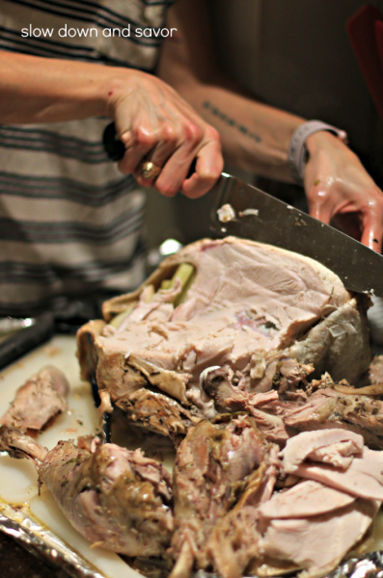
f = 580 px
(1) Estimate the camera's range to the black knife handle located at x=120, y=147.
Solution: 54.5 centimetres.
